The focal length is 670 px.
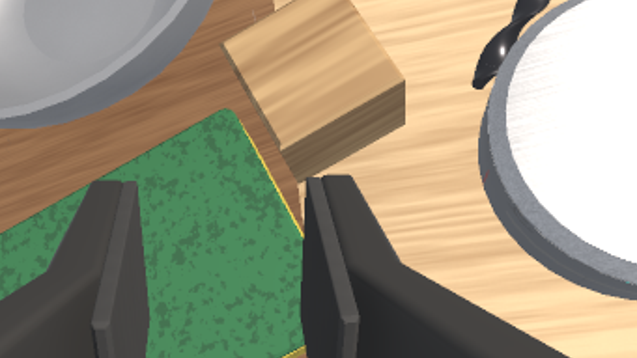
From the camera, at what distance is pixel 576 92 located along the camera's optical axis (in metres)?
0.188

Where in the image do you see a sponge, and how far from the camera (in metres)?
[195,269], 0.192 metres

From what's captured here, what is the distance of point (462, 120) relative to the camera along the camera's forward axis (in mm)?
226

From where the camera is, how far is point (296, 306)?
18.7cm

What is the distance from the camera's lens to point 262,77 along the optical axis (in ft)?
0.637

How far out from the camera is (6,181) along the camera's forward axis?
9.42 inches

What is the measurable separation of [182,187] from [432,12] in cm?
10.7

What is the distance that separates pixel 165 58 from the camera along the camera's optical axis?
197 mm

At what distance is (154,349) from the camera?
0.615 feet

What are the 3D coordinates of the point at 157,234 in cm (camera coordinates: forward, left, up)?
(19.6, 4.8, -1.7)

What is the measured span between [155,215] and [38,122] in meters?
0.045

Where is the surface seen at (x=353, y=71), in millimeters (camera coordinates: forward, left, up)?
(191, -10, 30)

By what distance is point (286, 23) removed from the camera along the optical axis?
198mm

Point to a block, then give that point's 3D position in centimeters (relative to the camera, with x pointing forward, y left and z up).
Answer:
(318, 79), at (19.2, 0.0, 2.8)
